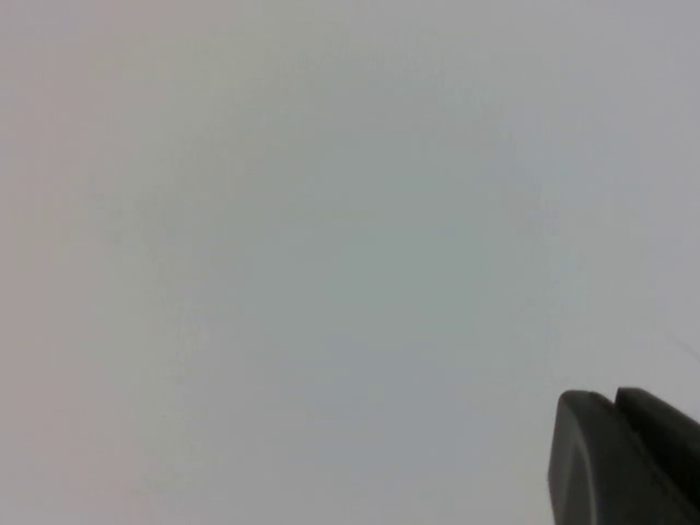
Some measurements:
Operator: Depth of point (626, 430) from the viewer?
A: 14 centimetres B: 20 centimetres C: 10 centimetres
Robot: C
Operator: What distance separates point (633, 506) from point (637, 413)? Roughly is fine.
Robot: 3 centimetres
Operator: Find the real distance, not the image one, between point (664, 499) and point (603, 464).
A: 1 centimetre B: 4 centimetres C: 9 centimetres D: 2 centimetres
Robot: A
Operator: I'd like the distance from the camera to point (664, 499).
A: 15 centimetres B: 8 centimetres
Robot: B
Operator: Please report the distance between the lens and point (633, 506).
A: 15 centimetres B: 8 centimetres
Robot: B
Operator: Depth reading at point (637, 413)?
A: 20 centimetres B: 39 centimetres C: 11 centimetres D: 5 centimetres
Robot: C
